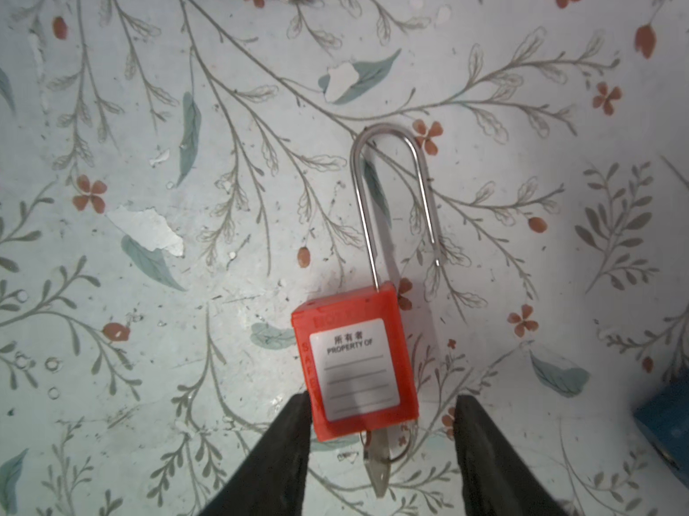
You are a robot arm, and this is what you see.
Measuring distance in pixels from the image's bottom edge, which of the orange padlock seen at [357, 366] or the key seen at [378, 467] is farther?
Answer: The orange padlock.
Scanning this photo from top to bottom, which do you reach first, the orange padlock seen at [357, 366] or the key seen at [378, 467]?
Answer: The orange padlock.
